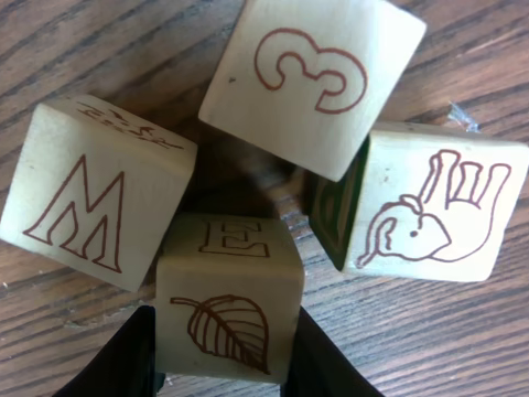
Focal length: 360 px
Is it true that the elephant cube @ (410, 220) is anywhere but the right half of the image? no
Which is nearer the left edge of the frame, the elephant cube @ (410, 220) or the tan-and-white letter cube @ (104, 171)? the tan-and-white letter cube
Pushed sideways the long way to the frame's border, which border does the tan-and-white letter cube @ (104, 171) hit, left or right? right
